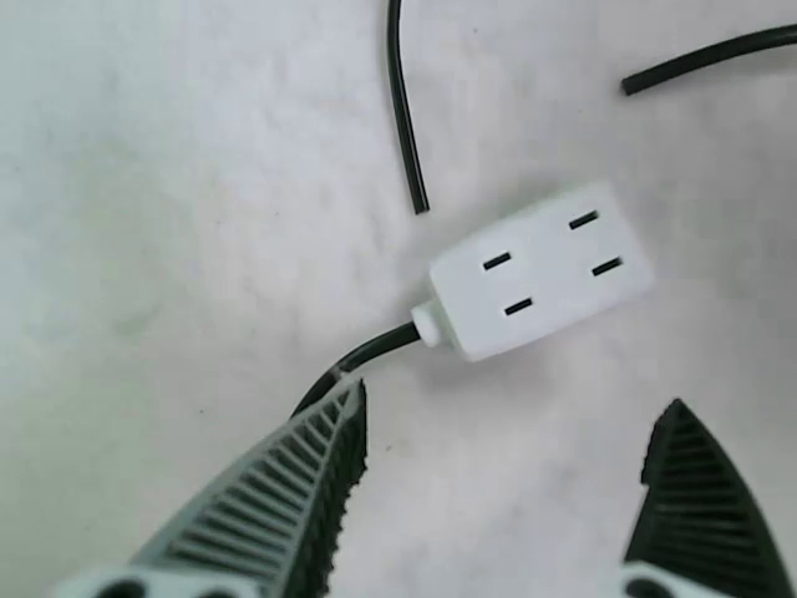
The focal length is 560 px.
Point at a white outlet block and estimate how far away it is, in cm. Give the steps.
Position in the image: (538, 269)
Edge pixels: (416, 325), (633, 228)
Apparent size = √((633 − 416)² + (325 − 228)²) = 238 px
Physical size ≈ 5.5 cm
Depth = focal length × physical size ÷ apparent size = 560 × 5.5 ÷ 238 = 12.9 cm
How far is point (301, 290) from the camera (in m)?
0.16
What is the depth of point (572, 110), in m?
0.15
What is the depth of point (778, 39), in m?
0.14
